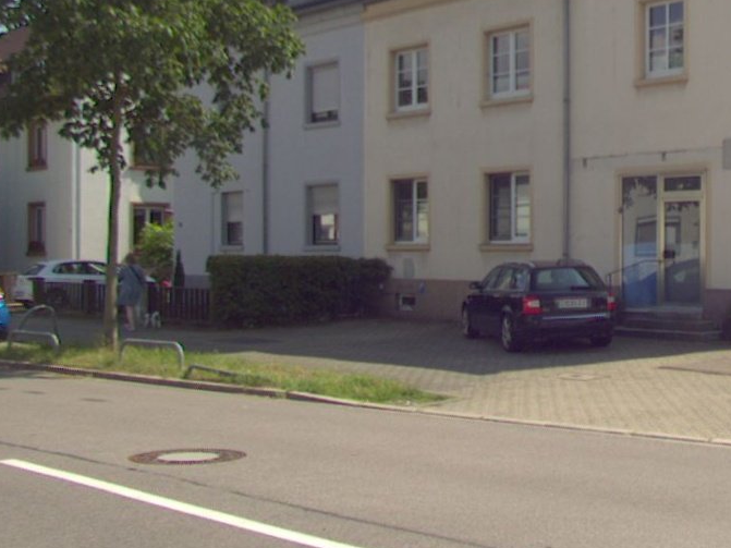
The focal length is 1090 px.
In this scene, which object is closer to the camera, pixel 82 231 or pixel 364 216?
pixel 364 216

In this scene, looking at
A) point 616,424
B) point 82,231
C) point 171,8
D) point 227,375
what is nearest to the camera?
point 616,424

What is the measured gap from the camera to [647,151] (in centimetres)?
1950

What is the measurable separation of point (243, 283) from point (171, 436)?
13.8m

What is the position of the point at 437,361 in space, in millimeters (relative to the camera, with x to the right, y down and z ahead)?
(1142, 1303, 16931)

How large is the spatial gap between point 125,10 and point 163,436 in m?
10.5

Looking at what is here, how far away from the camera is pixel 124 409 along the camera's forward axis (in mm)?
12500

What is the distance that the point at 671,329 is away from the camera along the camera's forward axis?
18275mm

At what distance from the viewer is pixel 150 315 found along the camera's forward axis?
2618 centimetres

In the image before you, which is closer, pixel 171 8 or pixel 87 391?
pixel 87 391

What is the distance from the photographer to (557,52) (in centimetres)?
2134

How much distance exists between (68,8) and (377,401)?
7.53 m

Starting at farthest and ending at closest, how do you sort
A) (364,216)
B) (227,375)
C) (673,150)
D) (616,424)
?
(364,216), (673,150), (227,375), (616,424)

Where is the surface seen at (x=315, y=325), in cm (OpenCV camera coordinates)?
(-105, 114, 2562)

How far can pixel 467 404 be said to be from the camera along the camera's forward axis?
1227 centimetres

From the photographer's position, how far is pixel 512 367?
1556 cm

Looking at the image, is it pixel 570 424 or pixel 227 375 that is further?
pixel 227 375

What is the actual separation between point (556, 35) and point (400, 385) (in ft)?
34.2

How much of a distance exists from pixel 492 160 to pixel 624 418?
12.5 metres

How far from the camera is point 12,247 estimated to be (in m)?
43.7

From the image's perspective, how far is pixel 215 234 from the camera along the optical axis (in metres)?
32.0

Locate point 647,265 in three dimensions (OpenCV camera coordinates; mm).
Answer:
(5207, -139, 19574)

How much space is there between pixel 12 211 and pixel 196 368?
2960 centimetres
